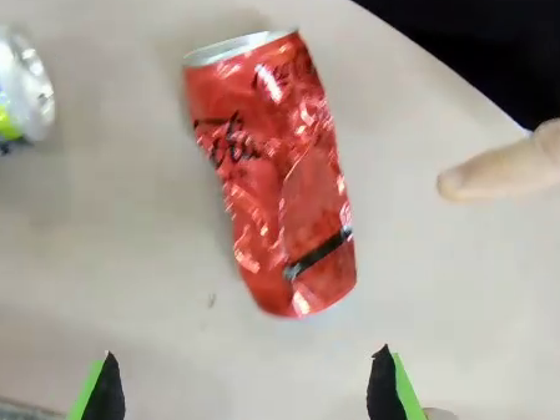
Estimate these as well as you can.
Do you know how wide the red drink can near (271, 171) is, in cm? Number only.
5.2

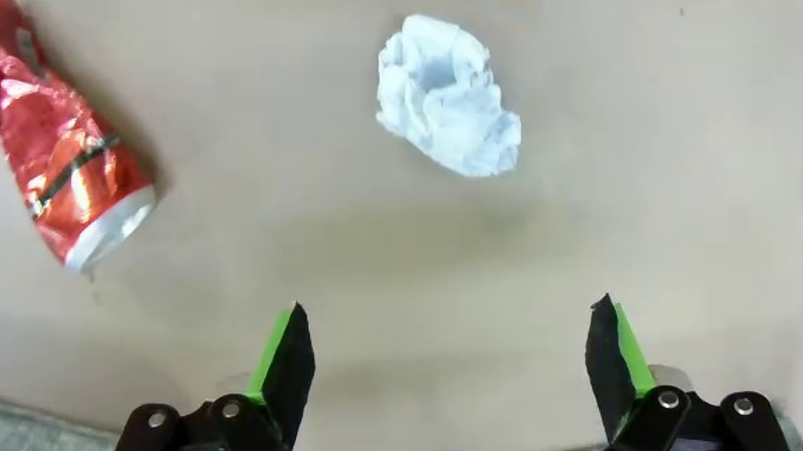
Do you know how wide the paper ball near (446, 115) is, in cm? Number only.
6.2

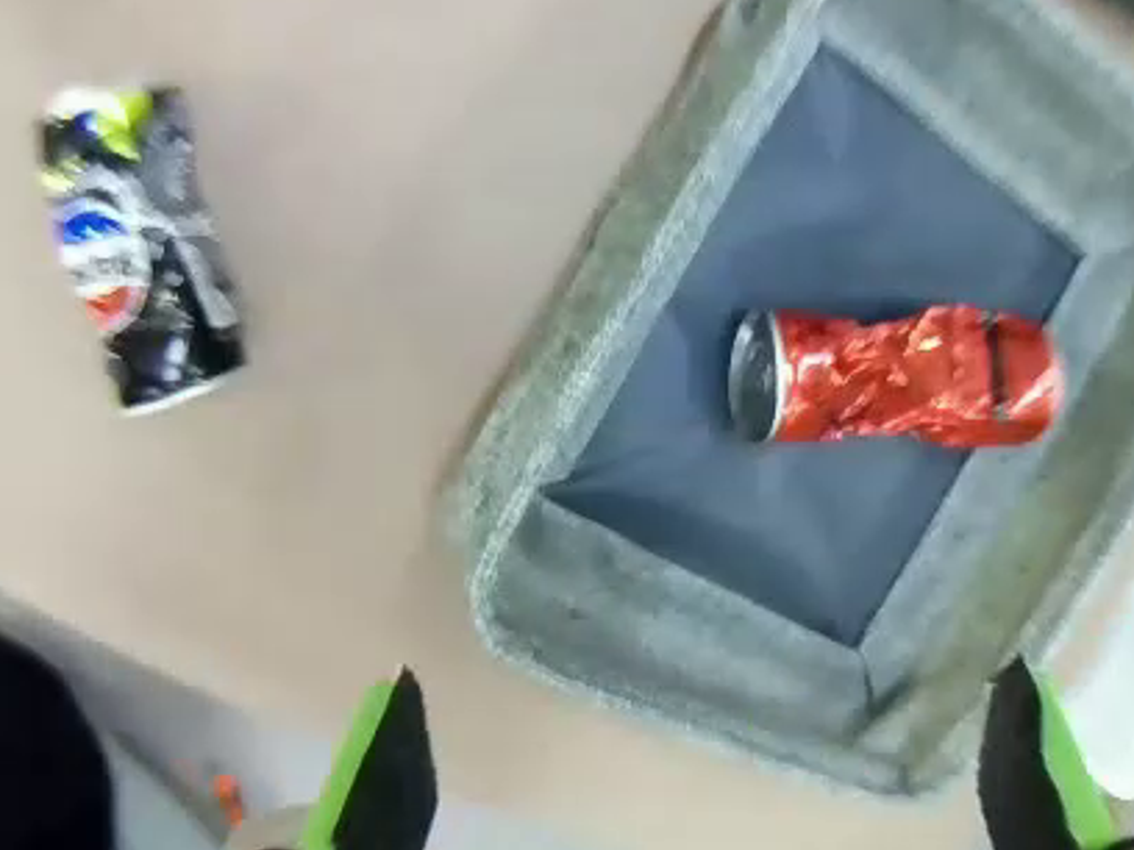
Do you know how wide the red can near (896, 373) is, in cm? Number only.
4.4

